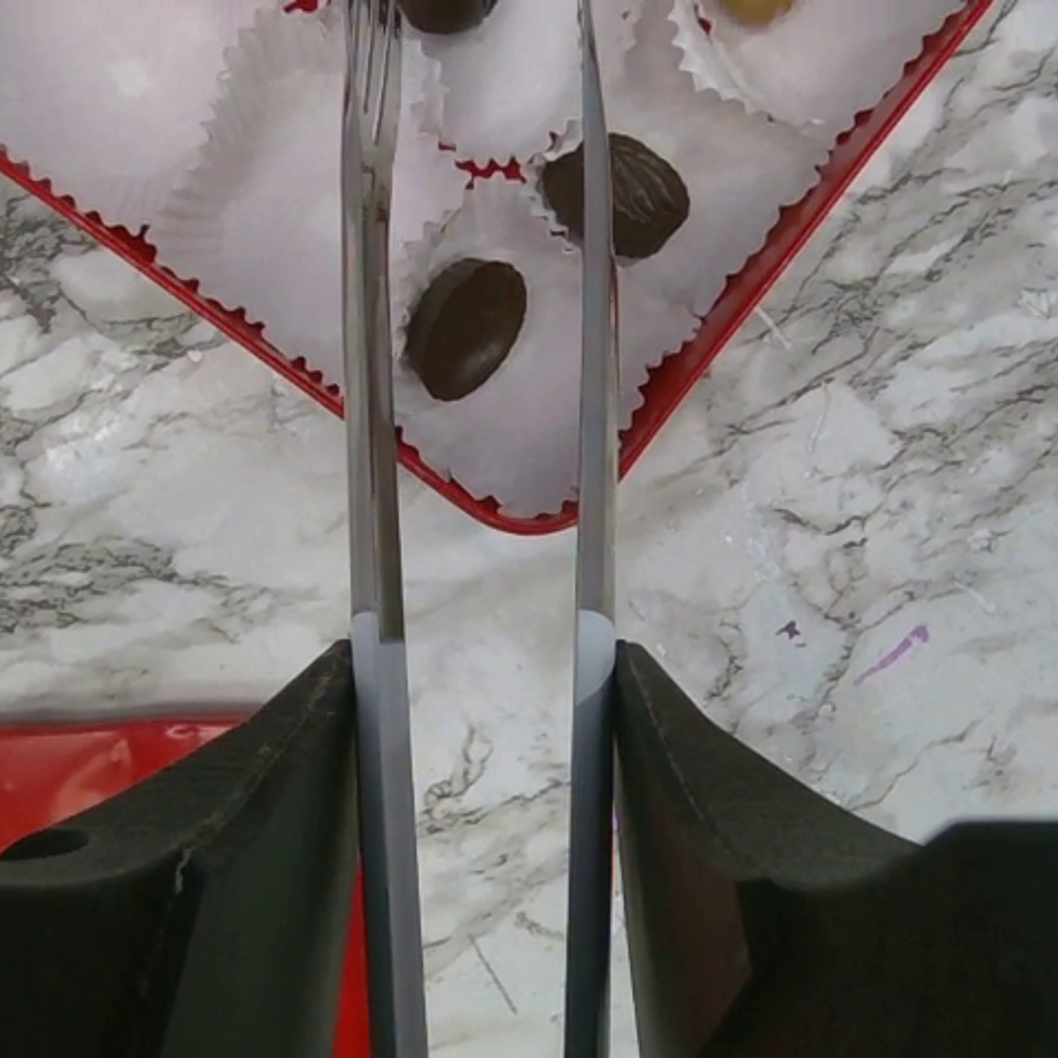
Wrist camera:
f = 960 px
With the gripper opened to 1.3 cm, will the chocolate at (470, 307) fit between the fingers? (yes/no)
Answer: no
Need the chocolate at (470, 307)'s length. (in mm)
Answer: 36 mm
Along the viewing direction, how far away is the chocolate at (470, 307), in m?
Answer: 0.23 m
